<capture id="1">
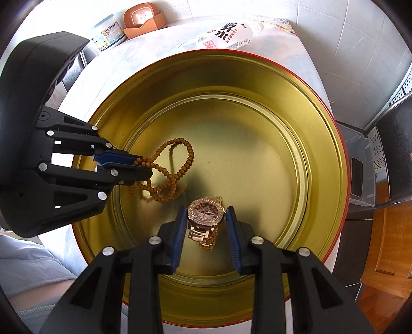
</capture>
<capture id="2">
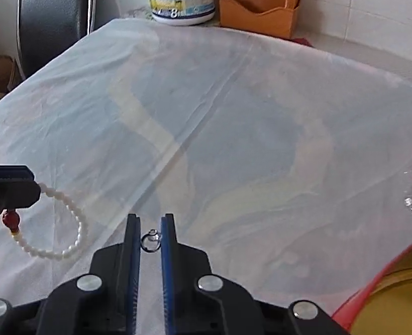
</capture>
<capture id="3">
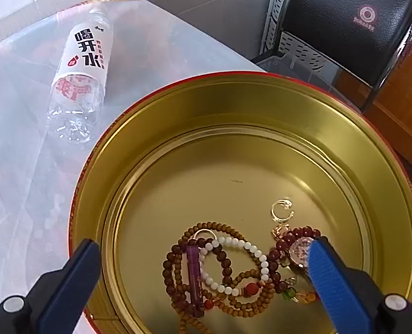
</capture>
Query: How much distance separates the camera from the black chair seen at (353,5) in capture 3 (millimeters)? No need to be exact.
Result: 643
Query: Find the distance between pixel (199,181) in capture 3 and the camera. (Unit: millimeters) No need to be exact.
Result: 291
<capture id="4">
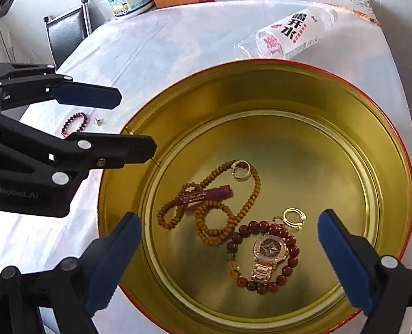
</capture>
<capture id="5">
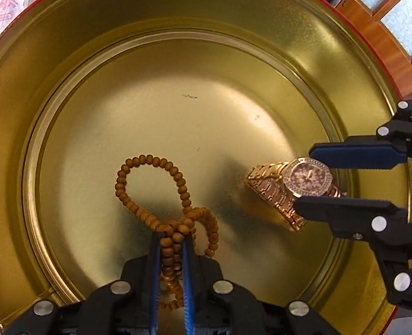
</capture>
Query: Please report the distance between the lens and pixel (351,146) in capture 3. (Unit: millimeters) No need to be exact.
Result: 274
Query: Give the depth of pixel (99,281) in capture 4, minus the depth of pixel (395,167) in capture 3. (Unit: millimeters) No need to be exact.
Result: -148
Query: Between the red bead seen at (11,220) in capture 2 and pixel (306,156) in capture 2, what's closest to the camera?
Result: red bead seen at (11,220) in capture 2
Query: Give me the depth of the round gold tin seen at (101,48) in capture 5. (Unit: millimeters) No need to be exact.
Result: 161
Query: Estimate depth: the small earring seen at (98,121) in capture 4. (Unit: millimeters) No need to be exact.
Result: 397
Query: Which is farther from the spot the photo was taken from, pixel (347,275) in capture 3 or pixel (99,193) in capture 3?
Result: pixel (99,193) in capture 3
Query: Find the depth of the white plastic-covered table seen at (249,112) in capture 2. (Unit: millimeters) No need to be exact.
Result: 406
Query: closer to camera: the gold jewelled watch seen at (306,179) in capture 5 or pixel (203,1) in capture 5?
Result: gold jewelled watch seen at (306,179) in capture 5
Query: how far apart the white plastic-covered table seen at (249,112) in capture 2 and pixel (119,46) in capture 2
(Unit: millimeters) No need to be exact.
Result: 306
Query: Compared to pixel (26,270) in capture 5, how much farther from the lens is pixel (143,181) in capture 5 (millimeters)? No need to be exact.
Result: 50
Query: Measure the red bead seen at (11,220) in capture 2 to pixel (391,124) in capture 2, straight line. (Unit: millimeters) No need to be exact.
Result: 463
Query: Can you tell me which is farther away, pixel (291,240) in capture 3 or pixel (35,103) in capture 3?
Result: pixel (35,103) in capture 3
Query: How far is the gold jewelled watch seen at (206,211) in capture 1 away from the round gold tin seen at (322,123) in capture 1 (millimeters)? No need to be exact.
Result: 127
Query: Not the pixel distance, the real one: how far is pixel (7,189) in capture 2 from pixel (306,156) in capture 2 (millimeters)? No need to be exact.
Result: 314
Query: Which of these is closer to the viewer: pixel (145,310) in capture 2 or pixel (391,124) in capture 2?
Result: pixel (145,310) in capture 2
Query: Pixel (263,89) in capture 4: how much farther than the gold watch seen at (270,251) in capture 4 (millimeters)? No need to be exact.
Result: 66
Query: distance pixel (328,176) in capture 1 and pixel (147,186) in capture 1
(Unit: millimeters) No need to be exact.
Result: 189
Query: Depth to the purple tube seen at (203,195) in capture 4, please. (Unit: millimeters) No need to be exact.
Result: 257
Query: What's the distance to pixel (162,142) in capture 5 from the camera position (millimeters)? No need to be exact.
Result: 167
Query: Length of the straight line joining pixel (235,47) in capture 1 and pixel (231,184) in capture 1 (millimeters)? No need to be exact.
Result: 260
